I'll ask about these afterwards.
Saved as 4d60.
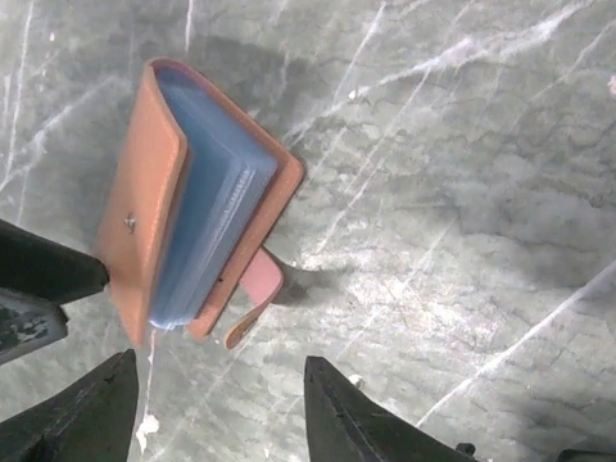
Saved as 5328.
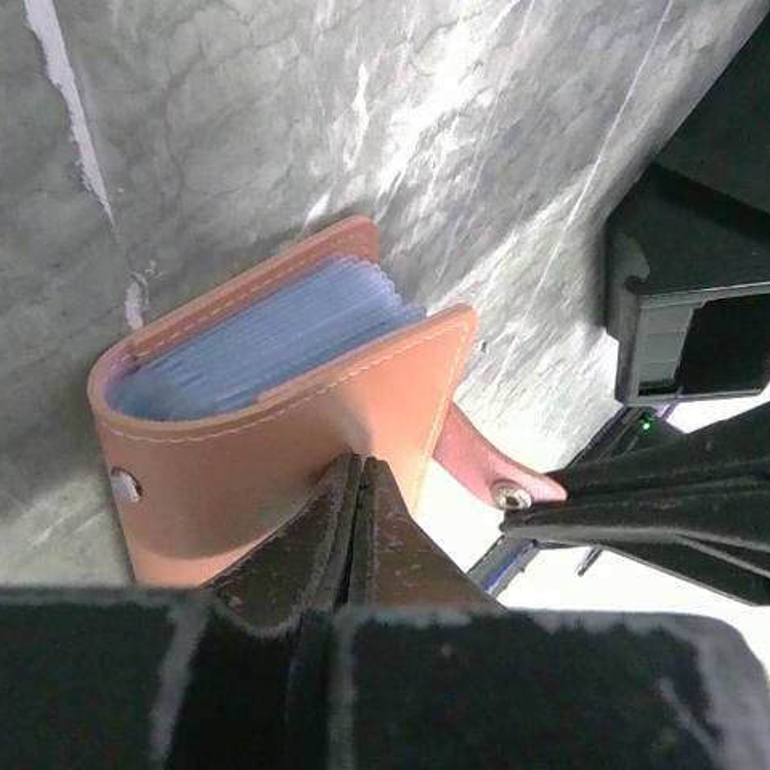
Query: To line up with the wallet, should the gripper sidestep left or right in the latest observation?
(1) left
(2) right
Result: 1
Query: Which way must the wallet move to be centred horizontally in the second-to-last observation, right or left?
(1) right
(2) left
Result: 1
